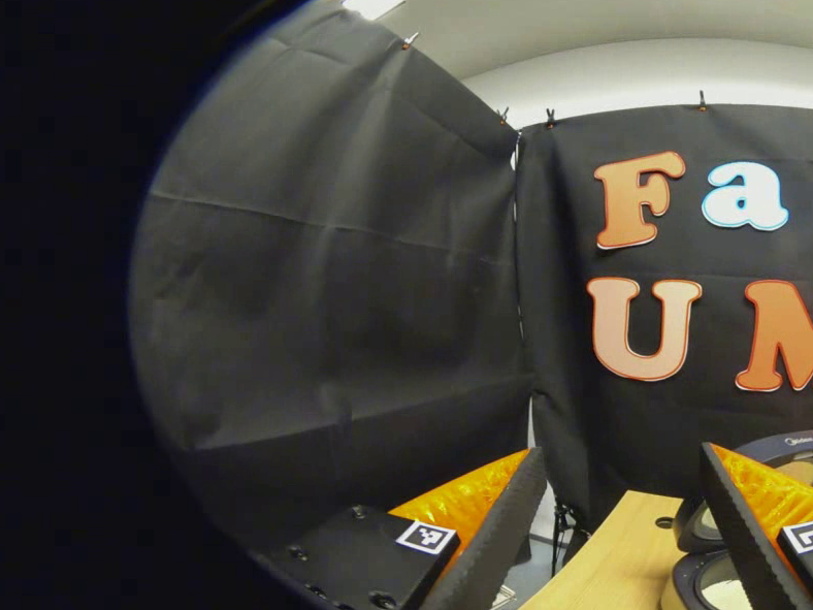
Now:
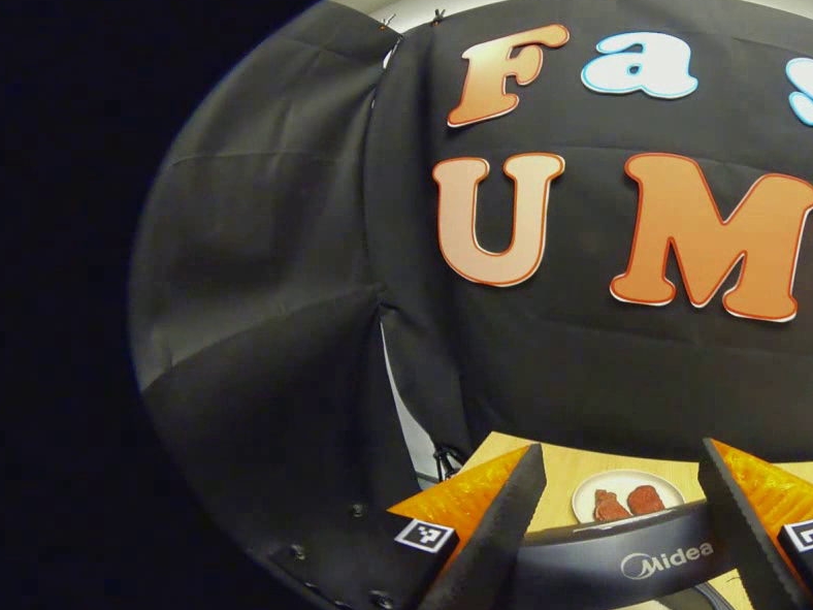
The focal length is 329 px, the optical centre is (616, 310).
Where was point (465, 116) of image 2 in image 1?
[613, 240]
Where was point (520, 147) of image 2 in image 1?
[663, 272]
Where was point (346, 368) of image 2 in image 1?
[499, 439]
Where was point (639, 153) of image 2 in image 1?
[754, 280]
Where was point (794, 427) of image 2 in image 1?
out of view
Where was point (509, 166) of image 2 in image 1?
[656, 289]
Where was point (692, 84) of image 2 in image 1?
[784, 215]
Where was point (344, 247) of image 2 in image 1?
[504, 339]
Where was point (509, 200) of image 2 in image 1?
[657, 316]
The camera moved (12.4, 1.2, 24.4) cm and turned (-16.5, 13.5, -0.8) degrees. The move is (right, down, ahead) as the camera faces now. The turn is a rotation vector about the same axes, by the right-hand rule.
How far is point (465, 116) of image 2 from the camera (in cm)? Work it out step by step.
Same point in image 1: (613, 240)
Lens distortion: too large to triangulate
Depth by eye ≈ 58.1 cm
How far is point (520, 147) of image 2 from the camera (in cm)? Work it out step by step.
Same point in image 1: (663, 272)
Lens distortion: too large to triangulate
Depth by eye ≈ 58.4 cm
